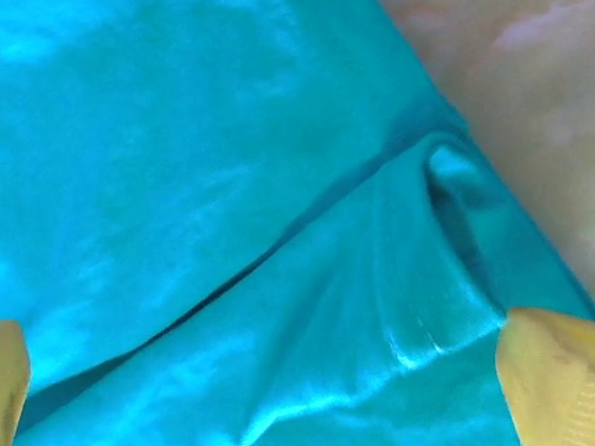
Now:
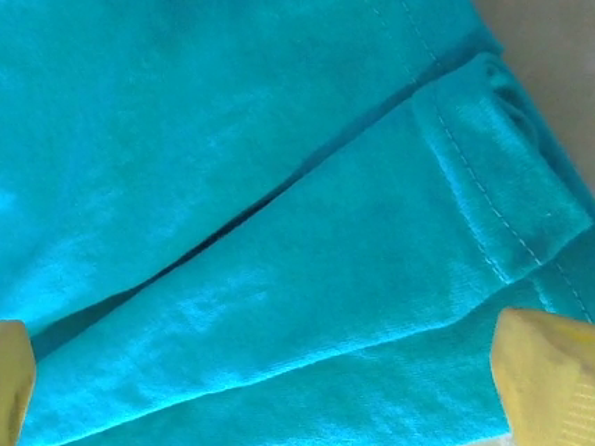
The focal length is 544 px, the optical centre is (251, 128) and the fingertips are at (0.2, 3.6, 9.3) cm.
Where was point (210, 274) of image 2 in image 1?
[201, 339]
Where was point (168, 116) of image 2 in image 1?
[153, 190]
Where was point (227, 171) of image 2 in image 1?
[213, 242]
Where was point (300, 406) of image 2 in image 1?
out of view
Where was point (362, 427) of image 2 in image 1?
out of view
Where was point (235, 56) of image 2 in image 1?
[215, 133]
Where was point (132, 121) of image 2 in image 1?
[119, 195]
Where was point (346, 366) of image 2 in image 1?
[335, 431]
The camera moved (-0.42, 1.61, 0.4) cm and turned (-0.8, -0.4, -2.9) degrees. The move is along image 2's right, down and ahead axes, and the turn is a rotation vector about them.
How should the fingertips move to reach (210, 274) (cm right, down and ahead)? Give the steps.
Match in image 1: (201, 339)
Lens distortion: small
With the camera's turn undone = (201, 339) rotated by (0.8, 0.4, 2.9) degrees = (195, 327)
Parallax in y = 327 − 274 = 53 px
Pixels from centre = 327 − 128 = 199 px
Depth = (focal length × move down − pixels from centre × move ahead) ÷ parallax = (544 × 1.61 − 199 × 0.4) ÷ 53 = (875.84 − 79.6) ÷ 53 = 796.24 ÷ 53 = 15.0 cm
Right of the camera = (x − centre x) × depth ÷ focal length = (210 − 251) × 15.0 ÷ 544 = -1.1 cm
Down from the camera = (y − centre y) × depth ÷ focal length = (274 − 128) × 15.0 ÷ 544 = 4.0 cm
From the fingertips = (right, down, depth) − fingertips = (-1.1, 4.0, 15.0) − (0.2, 3.6, 9.3) = (-1.3, 0.4, 5.7) cm
Between the fingers? no
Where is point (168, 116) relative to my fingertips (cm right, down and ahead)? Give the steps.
Match in image 1: (153, 190)
Lens distortion: small
With the camera's turn undone = (153, 190) rotated by (0.8, 0.4, 2.9) degrees = (154, 177)
Parallax in y = 177 − 116 = 61 px
Pixels from centre = 177 − 128 = 49 px
Depth = (focal length × move down − pixels from centre × move ahead) ÷ parallax = (544 × 1.61 − 49 × 0.4) ÷ 61 = (875.84 − 19.6) ÷ 61 = 856.24 ÷ 61 = 14.0 cm
Right of the camera = (x − centre x) × depth ÷ focal length = (168 − 251) × 14.0 ÷ 544 = -2.1 cm
Down from the camera = (y − centre y) × depth ÷ focal length = (116 − 128) × 14.0 ÷ 544 = -0.3 cm
From the fingertips = (right, down, depth) − fingertips = (-2.1, -0.3, 14.0) − (0.2, 3.6, 9.3) = (-2.3, -3.9, 4.7) cm
Between the fingers? no
